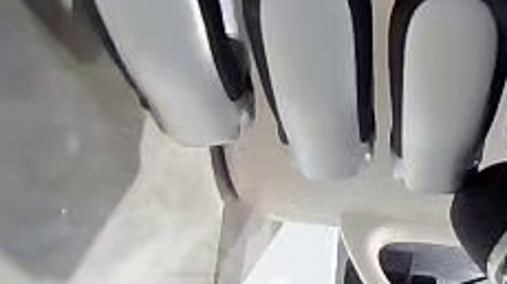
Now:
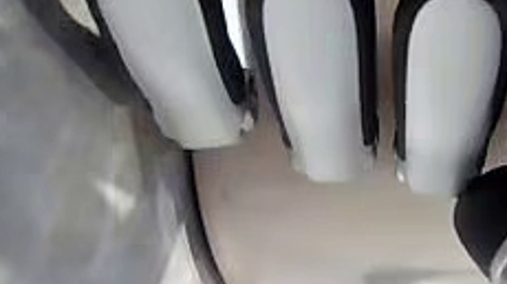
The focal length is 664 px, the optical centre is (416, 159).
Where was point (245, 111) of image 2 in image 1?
on the gripper
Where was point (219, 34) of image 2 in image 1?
on the gripper
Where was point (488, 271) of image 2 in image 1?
on the gripper
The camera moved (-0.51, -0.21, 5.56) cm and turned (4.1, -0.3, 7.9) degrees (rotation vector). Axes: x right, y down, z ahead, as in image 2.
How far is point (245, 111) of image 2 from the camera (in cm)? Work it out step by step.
Same point in image 1: it moves with the camera, so can't triangulate
Depth by eye ≈ 11.2 cm
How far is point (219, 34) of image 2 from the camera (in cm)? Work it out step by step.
Same point in image 1: it moves with the camera, so can't triangulate
Depth by eye ≈ 9.6 cm
